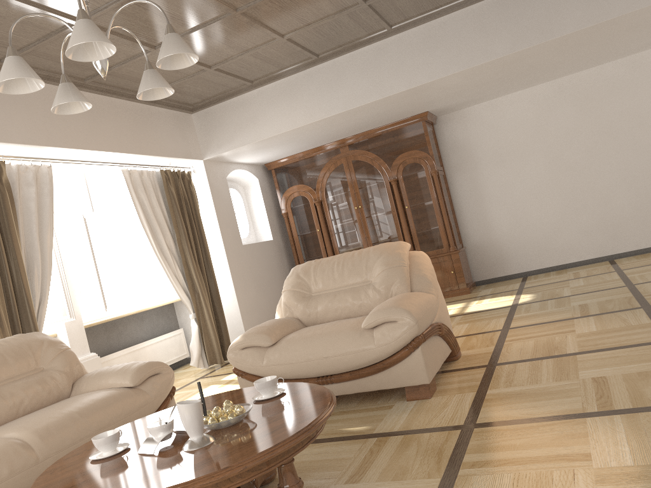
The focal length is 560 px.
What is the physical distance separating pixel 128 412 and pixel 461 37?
14.3 feet

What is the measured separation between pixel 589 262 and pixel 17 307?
617 centimetres

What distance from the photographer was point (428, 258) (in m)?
4.01

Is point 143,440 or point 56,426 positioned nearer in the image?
point 143,440

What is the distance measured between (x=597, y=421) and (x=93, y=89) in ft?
15.6

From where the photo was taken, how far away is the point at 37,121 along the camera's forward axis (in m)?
4.54

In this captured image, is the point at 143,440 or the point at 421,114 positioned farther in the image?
the point at 421,114

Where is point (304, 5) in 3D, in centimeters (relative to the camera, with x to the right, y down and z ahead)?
(-17, -192, 453)

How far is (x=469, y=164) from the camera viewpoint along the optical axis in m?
7.37

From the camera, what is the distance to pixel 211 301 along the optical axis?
6335 millimetres

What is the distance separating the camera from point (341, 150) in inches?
293

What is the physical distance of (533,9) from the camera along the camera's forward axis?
5095mm

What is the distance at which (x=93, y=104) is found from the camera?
203 inches

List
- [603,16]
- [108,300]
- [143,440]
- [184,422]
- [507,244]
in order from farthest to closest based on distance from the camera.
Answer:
[507,244] > [108,300] > [603,16] > [143,440] > [184,422]

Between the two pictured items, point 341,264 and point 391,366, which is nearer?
point 391,366

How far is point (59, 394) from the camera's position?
336cm

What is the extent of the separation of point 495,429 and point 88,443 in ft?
5.82

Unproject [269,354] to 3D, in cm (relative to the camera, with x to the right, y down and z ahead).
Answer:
(-35, 70, 353)

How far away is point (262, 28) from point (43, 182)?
7.33 feet

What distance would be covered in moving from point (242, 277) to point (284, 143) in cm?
168

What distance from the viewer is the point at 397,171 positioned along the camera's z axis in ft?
23.5

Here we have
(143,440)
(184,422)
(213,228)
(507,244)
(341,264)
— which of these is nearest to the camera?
(184,422)

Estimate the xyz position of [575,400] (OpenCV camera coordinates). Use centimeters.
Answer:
(116, 73, 261)
